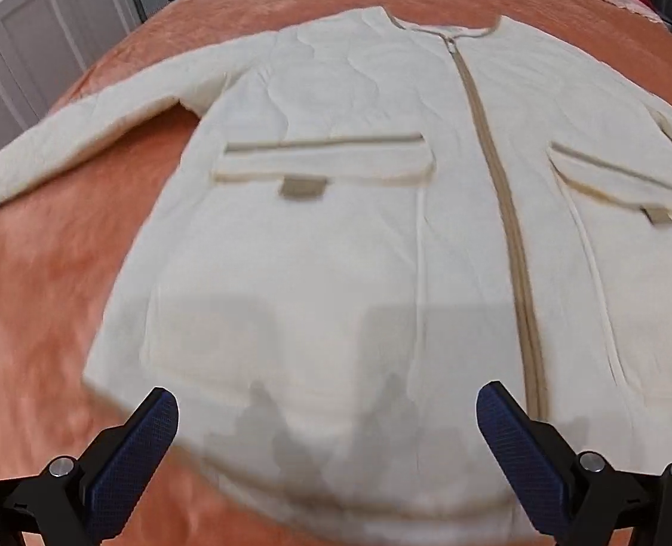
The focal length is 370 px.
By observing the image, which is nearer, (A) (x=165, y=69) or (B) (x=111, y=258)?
(B) (x=111, y=258)

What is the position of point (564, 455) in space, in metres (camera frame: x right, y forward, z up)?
(0.054, 0.066, -0.042)

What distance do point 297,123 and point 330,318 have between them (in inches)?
7.15

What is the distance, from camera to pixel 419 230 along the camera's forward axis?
0.685ft

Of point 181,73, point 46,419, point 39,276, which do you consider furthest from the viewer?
point 181,73

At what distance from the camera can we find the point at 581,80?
0.997ft

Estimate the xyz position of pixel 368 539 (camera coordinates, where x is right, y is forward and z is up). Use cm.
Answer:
(1.5, 12.9, -11.6)

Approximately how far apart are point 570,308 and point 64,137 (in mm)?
500

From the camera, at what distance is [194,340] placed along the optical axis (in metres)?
0.178

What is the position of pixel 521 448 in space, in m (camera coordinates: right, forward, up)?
(0.047, 0.077, -0.044)

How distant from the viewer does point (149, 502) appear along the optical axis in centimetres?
14.9

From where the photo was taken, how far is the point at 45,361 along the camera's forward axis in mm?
193

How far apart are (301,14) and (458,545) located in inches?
26.93

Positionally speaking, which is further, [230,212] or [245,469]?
[230,212]

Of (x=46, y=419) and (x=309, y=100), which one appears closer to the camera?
(x=46, y=419)

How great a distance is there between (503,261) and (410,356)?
82mm

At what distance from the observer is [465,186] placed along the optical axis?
23.3 cm

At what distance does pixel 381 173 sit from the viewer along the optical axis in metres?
0.237

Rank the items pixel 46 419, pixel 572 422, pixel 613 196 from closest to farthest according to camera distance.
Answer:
pixel 572 422 < pixel 46 419 < pixel 613 196

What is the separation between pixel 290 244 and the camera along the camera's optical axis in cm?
20.5

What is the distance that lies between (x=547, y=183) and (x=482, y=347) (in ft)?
0.472

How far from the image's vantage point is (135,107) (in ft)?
0.928

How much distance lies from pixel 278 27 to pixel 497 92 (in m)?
0.364
